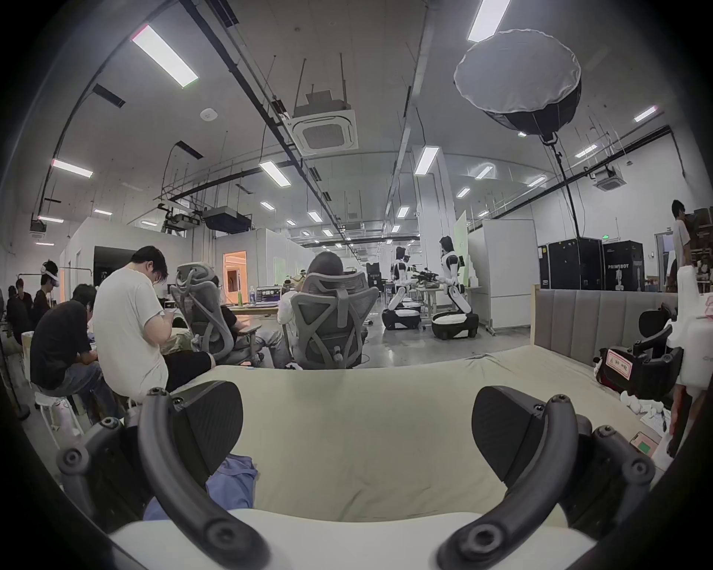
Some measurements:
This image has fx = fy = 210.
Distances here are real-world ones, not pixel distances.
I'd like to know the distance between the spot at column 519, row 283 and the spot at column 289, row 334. Estimated: 3.29 meters.
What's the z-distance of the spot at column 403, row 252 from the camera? About 3.95 meters from the camera.
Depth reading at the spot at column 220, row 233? Roughly 6.74 meters.
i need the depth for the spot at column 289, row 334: About 1.41 meters from the camera.
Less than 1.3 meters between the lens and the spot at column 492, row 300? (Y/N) N
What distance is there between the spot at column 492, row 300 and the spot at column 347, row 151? 5.64 meters or so.
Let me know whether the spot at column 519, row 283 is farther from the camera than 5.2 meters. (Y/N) N
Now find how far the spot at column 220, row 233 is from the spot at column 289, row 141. Close to 5.07 meters.
